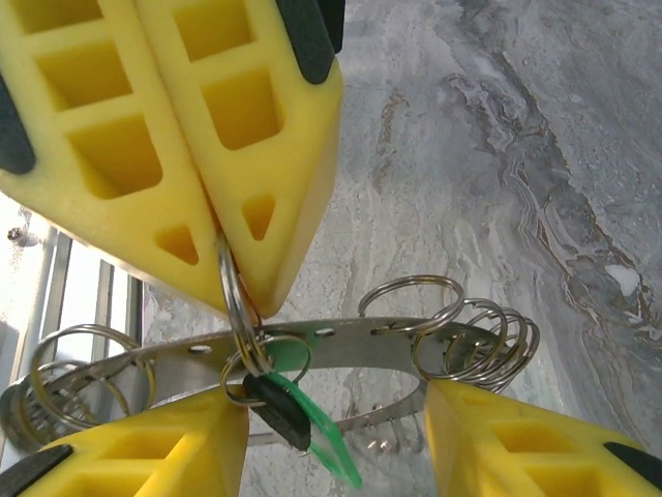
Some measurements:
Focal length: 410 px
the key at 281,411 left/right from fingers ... left by 0.4in
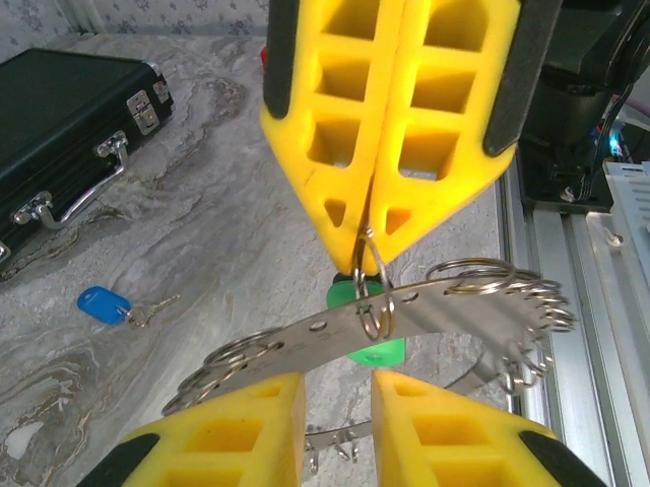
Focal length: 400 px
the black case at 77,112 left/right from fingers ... left by 9.4in
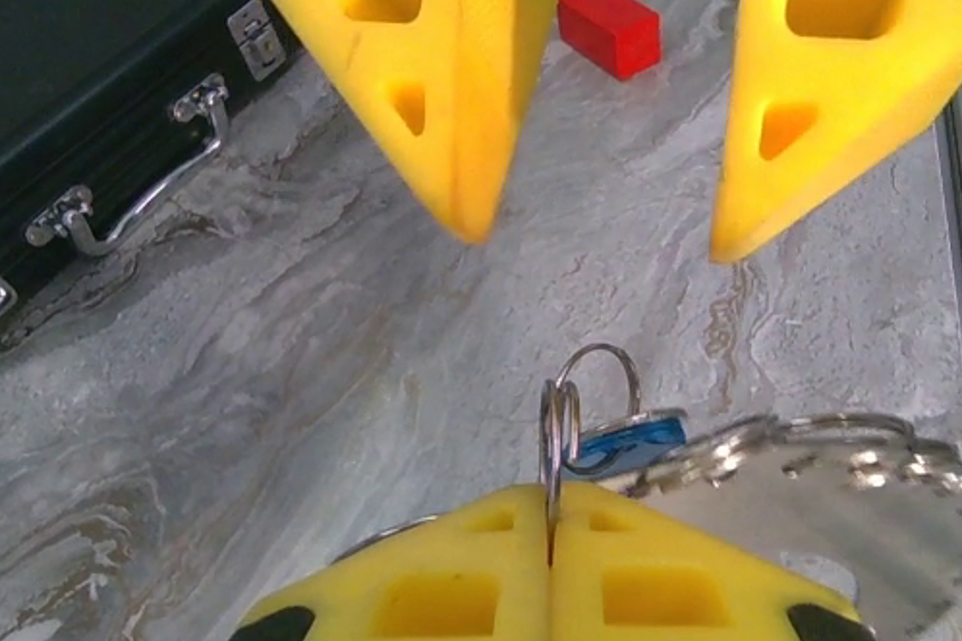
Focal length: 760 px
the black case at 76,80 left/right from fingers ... left by 9.0in
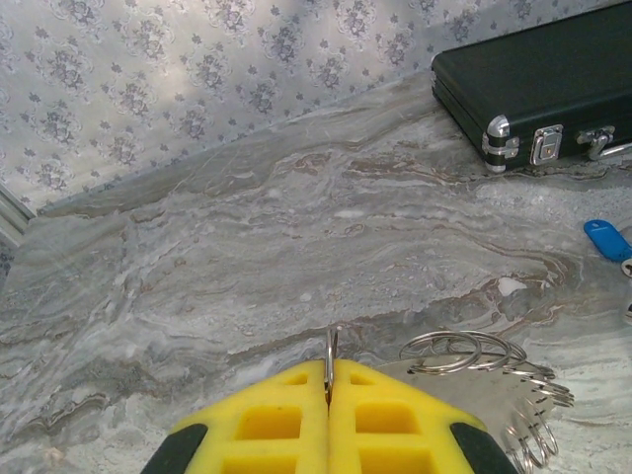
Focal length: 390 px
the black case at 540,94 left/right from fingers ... right by 8.5in
